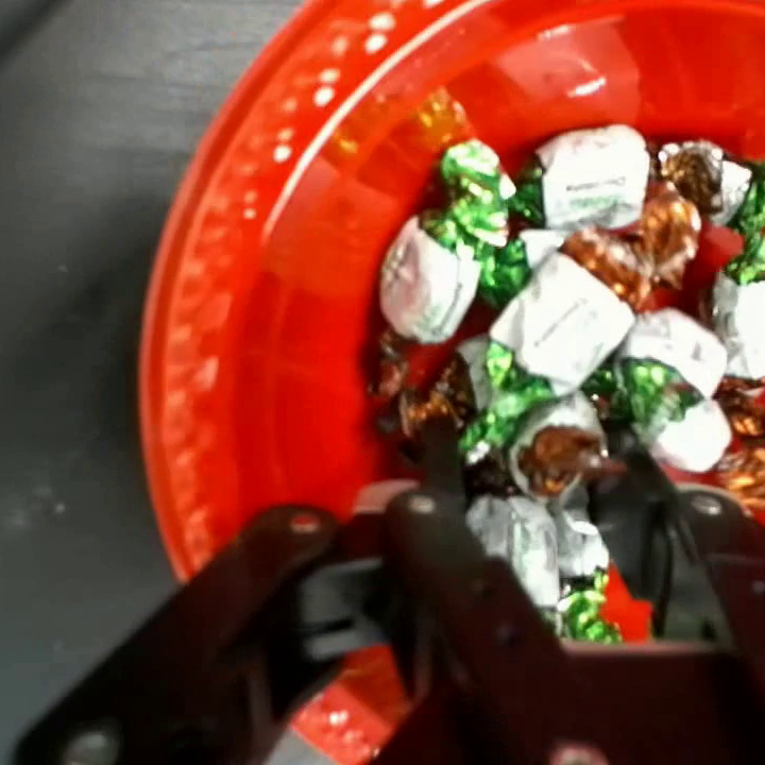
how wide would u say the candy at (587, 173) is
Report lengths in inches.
1.0 in.
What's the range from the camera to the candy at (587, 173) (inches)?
5.9 in.
